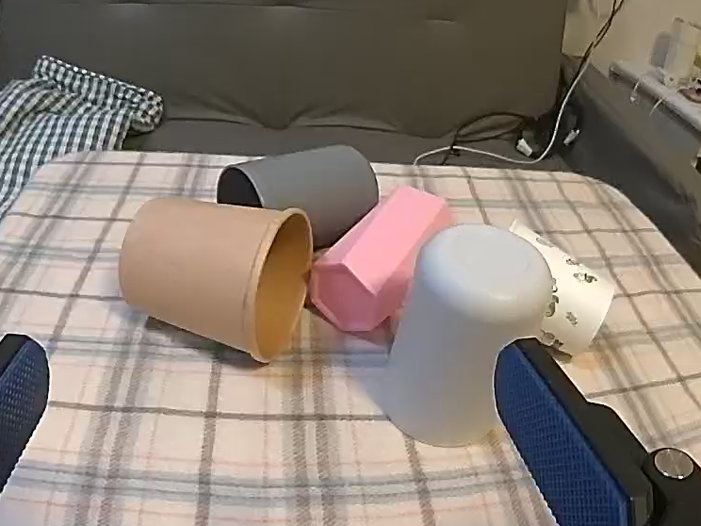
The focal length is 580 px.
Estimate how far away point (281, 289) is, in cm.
36.1
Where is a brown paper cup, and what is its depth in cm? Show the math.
Pixel: (220, 273)
Endpoints: (203, 335), (224, 205)
Size in the image = sqrt((224 - 203)^2 + (335 - 205)^2) = 132 px
Physical size: about 7.0 cm
Depth = focal length * physical size / size in the image = 580 * 7.0 / 132 = 30.8 cm
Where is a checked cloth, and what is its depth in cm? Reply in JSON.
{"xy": [194, 499], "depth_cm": 24.0}
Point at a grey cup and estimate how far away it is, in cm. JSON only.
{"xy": [330, 184], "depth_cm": 39.6}
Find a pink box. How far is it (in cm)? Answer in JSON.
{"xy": [362, 282], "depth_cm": 32.4}
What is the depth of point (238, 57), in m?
1.085
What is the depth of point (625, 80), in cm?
117.8
